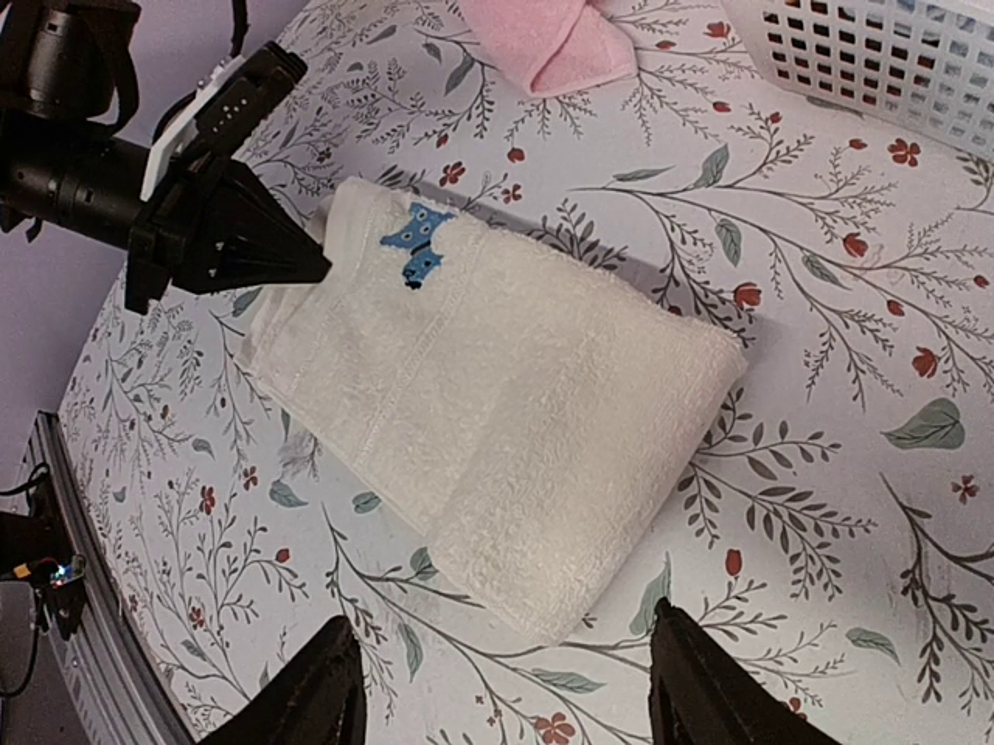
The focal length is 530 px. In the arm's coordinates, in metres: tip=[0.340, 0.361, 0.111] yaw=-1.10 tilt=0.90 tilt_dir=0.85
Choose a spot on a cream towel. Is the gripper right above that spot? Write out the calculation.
Cream towel: at (497, 390)
Going straight down, the gripper lands at: (623, 599)
Gap right in the image ≈ -0.040 m
Gap up in the image ≈ 0.083 m
Image right, in the arm's axes = (cos(yaw), sin(yaw)) = (cos(-1.10), sin(-1.10)) = (0.454, -0.891)
Image up, in the arm's axes = (-sin(yaw), cos(yaw)) = (0.891, 0.454)
Move = gap right * image right + gap up * image up = -0.040 * (0.454, -0.891) + 0.083 * (0.891, 0.454) = (0.056, 0.073) m
Target = tip + move = (0.340, 0.361) + (0.056, 0.073) = (0.396, 0.434) m
Length of the move = sqrt(0.056^2 + 0.073^2) = 0.092 m
Lined up (within 0.02 m)? 0.092 >= 0.02, so no
